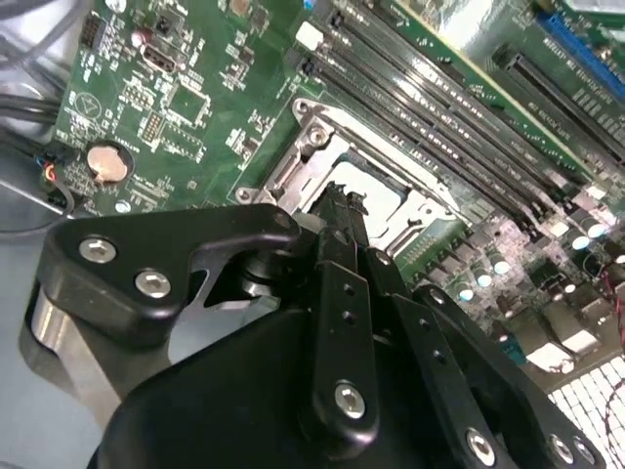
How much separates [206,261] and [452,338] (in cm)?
6.8

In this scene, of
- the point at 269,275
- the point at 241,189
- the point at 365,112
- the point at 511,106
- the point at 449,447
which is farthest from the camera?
the point at 241,189

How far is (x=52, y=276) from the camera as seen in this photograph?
0.07 meters

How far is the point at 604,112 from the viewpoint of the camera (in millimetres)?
172

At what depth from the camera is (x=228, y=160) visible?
19.5 centimetres

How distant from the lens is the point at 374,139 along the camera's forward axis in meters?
0.18

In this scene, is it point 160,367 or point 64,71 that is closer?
point 160,367

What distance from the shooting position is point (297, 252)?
0.369ft

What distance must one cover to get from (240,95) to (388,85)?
6.6 cm

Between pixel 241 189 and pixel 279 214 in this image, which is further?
pixel 241 189

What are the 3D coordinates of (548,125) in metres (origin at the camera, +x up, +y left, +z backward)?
(0.050, -0.111, -0.179)

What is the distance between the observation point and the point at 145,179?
0.668 feet

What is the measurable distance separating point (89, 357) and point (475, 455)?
66 millimetres

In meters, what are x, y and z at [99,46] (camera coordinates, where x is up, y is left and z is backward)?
(0.082, 0.093, -0.168)

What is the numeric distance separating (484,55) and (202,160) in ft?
0.45

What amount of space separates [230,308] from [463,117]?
0.14 metres

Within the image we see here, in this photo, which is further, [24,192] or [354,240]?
[24,192]

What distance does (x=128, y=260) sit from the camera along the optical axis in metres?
0.07

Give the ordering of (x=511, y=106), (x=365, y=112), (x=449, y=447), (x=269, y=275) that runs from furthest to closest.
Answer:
(x=365, y=112) → (x=511, y=106) → (x=269, y=275) → (x=449, y=447)

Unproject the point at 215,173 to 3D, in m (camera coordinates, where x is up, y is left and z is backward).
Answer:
(0.031, 0.049, -0.200)

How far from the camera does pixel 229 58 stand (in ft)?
0.55

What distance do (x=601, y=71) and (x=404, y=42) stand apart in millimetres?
80

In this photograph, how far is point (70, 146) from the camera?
0.20 meters
